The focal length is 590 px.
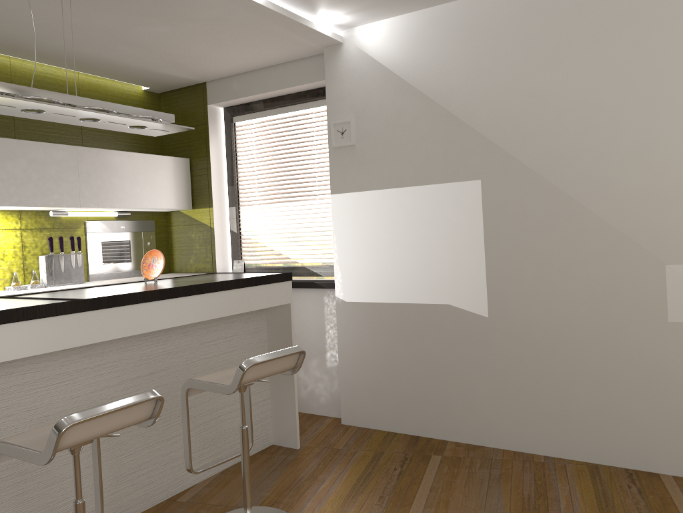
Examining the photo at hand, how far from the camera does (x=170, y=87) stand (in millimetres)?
5000

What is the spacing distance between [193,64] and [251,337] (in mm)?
2109

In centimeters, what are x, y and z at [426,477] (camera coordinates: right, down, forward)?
(47, 122, 327)

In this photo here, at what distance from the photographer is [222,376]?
2.69 meters

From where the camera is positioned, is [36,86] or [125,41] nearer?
[125,41]

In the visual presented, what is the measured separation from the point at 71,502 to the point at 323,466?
1.38 metres

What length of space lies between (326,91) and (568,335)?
2.27 metres

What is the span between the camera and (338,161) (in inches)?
163

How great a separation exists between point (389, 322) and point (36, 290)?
91.6 inches

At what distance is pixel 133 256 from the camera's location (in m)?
4.91

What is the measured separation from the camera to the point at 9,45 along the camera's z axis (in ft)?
12.4

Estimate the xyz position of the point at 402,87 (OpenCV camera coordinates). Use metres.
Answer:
(0.40, -1.10, 3.84)

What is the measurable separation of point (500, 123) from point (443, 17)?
2.53ft

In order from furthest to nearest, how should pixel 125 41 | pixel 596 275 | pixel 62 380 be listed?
pixel 125 41
pixel 596 275
pixel 62 380

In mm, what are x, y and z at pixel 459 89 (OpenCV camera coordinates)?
(725, -1029, 3643)

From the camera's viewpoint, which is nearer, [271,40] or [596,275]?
[596,275]

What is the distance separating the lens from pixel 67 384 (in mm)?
2671

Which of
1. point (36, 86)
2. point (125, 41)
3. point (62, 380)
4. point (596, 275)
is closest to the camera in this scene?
point (62, 380)

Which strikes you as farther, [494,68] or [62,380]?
[494,68]

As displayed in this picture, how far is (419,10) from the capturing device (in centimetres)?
375

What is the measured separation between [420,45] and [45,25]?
226 cm

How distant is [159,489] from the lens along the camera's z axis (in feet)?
10.2

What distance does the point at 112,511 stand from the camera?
2.86 metres
